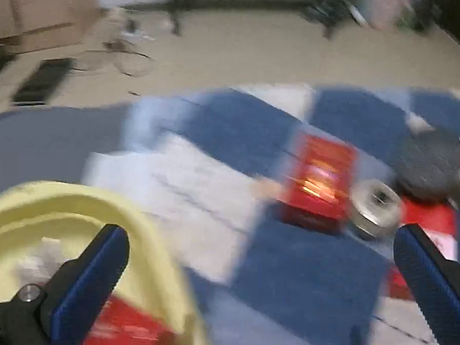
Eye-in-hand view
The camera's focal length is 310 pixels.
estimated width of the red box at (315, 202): 5.1 cm
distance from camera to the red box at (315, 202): 24.9 cm
